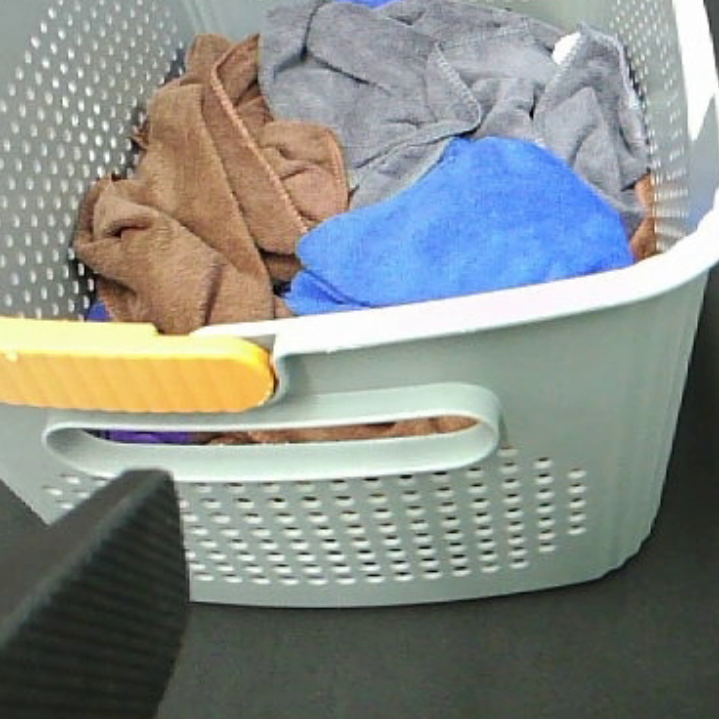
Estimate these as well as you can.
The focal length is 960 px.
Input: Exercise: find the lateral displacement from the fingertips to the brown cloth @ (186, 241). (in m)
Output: Left 0.12 metres
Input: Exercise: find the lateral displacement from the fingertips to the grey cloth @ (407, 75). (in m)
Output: Left 0.04 metres
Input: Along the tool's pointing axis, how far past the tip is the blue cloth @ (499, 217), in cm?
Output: 29 centimetres
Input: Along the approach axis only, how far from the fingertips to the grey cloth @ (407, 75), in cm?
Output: 39 centimetres
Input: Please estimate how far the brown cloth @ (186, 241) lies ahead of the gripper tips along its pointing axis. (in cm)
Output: 28 centimetres
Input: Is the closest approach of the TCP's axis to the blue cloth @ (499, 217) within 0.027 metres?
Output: No
